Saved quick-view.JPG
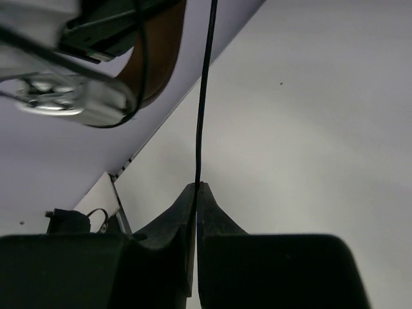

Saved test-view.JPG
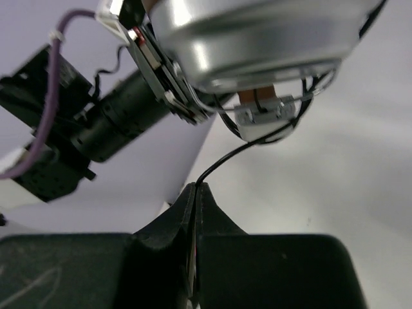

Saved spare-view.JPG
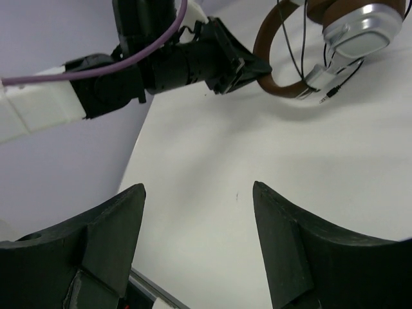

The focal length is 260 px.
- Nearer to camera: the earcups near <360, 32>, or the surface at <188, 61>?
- the earcups near <360, 32>
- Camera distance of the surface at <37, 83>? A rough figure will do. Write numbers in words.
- twenty-six centimetres
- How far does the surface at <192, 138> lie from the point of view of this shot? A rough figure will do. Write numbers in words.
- fifty-seven centimetres
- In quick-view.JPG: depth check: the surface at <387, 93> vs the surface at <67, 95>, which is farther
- the surface at <387, 93>
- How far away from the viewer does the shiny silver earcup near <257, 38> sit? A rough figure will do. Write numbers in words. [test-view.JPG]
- nine centimetres
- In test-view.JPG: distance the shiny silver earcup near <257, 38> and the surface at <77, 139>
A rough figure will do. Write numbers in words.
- twenty-four centimetres
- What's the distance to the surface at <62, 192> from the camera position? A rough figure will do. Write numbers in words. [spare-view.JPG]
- sixty-nine centimetres
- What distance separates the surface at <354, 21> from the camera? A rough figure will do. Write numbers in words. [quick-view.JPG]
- forty-three centimetres
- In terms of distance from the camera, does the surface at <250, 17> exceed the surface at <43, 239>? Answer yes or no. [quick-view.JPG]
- yes
